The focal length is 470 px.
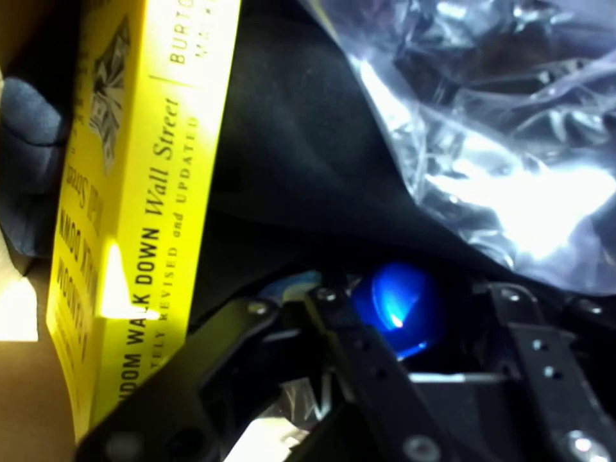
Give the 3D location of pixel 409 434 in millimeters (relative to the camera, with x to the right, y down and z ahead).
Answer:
(15, 31, 71)

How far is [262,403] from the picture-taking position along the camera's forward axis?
120 millimetres

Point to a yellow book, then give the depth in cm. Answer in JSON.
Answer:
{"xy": [164, 192], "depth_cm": 16.6}

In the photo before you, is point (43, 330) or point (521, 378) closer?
point (521, 378)

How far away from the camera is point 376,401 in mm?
80

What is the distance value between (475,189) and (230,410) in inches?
3.53

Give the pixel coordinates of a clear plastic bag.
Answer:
(536, 147)

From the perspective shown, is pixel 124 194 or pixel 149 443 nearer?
pixel 149 443

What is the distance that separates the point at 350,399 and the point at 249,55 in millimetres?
118

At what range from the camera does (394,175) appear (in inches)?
5.77

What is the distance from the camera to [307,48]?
15.2 cm

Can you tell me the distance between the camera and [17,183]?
0.246 metres

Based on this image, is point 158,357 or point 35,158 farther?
point 35,158

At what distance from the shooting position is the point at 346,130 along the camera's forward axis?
0.150m

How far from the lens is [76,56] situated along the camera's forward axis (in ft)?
0.777

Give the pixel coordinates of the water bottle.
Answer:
[399, 307]

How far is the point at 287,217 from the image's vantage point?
6.45 inches

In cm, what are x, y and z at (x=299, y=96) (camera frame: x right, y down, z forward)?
(-0.3, -4.4, 15.3)

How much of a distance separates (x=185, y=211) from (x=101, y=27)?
0.093m

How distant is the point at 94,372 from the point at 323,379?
116mm
